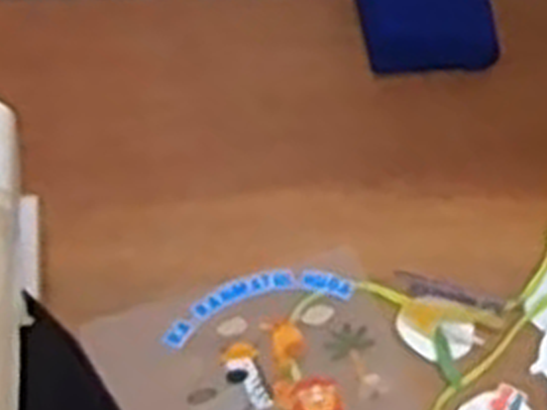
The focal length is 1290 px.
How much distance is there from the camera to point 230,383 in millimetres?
902

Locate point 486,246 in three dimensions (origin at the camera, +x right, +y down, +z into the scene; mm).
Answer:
(162, 32, 975)

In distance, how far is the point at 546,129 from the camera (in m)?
1.040

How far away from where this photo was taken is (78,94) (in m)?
1.059

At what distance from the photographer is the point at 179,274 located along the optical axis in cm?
95.4

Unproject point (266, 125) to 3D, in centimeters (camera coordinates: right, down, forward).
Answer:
(-0.5, -6.4, 103.6)

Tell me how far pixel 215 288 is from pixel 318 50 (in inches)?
9.75

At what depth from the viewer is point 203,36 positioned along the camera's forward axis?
1095mm

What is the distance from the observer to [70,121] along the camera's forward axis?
1040 mm

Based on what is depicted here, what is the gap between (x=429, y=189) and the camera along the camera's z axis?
3.294 feet

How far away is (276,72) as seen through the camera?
1.069 meters

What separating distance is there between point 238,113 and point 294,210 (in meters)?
0.104

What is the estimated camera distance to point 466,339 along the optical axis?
0.927 metres

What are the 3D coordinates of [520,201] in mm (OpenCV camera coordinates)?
(193, -3, 999)
